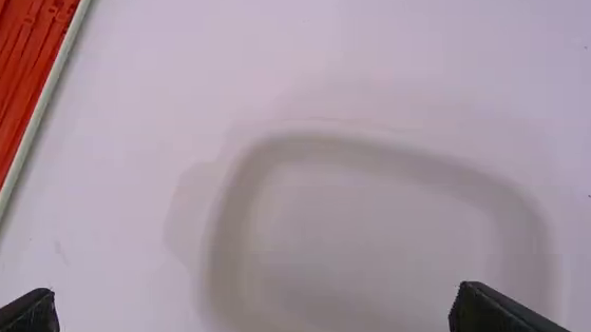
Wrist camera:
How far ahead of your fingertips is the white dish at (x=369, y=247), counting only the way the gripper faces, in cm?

14.3 cm

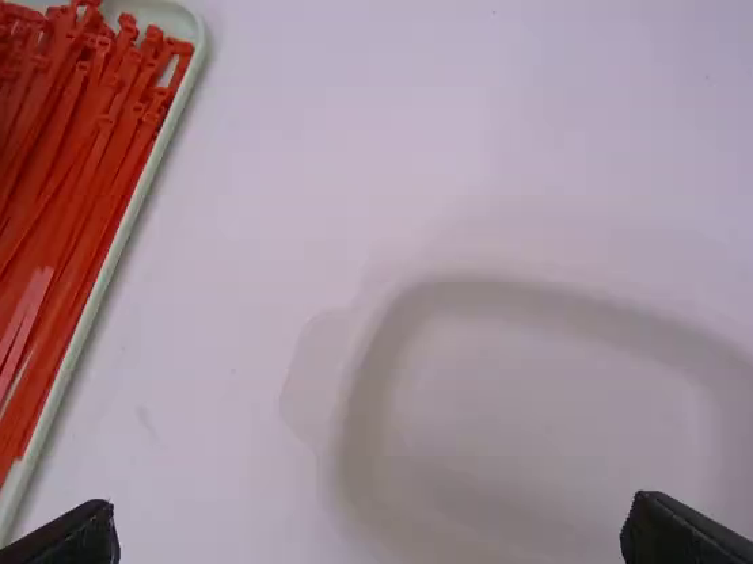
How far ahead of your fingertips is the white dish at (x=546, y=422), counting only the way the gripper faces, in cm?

14.5 cm

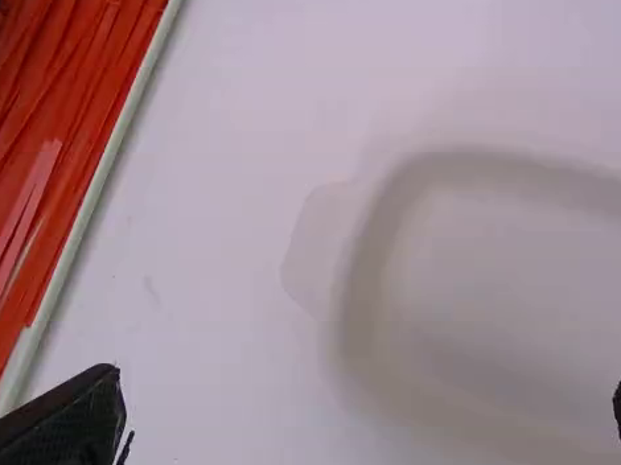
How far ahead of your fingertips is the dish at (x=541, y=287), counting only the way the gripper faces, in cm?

14.6 cm

